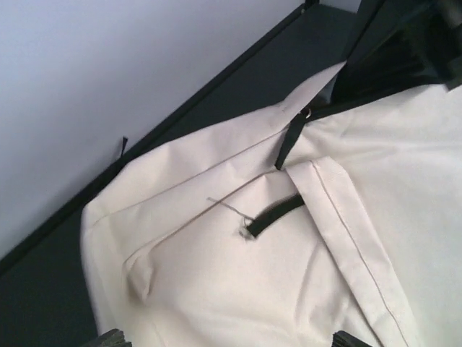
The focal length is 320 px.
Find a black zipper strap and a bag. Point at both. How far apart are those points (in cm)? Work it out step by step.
Black zipper strap: pixel (292, 202), depth ≈ 24.8 cm
Bag: pixel (393, 263), depth ≈ 24.0 cm
Difference across the image ≈ 8.9 cm
Depth difference = 24.8 - 24.0 = 0.8 cm
Straight-line distance = √(difference across the image² + depth difference²) = √(8.9² + 0.8²) = 8.9 cm
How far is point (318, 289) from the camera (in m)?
0.234
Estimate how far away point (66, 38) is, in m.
0.378
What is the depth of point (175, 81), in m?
0.557
